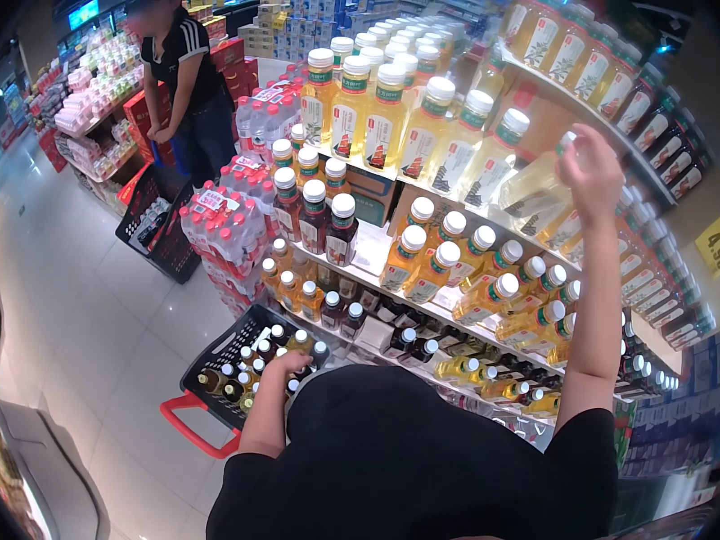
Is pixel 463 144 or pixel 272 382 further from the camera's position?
pixel 272 382

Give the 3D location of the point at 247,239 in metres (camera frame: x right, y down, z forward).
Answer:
(-0.329, -0.089, 0.765)

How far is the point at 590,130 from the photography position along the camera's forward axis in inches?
7.81

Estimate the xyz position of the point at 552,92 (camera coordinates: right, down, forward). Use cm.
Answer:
(38.7, -36.0, 36.8)

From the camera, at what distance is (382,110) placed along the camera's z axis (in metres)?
0.390

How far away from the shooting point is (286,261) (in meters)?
0.880

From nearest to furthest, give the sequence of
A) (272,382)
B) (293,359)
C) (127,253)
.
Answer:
(272,382)
(293,359)
(127,253)

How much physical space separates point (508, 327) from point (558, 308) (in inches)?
7.27

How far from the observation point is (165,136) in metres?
0.902

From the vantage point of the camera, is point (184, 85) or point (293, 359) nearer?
point (293, 359)

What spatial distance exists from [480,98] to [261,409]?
2.040ft

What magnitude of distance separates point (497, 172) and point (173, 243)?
1447 mm

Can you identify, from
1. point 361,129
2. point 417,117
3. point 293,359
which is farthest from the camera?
point 293,359

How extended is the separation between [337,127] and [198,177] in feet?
3.470

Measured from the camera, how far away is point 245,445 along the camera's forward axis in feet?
1.188

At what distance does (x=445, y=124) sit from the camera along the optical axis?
376 millimetres

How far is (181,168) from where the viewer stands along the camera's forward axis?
1.051 meters

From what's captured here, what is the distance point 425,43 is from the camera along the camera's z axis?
1.369 ft

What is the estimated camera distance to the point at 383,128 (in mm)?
393

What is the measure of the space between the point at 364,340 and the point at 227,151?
1.116 meters

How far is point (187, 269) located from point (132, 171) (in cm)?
121.8

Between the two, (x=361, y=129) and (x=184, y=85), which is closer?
(x=361, y=129)

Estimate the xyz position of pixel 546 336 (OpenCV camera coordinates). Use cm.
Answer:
(41.1, 14.5, 49.6)
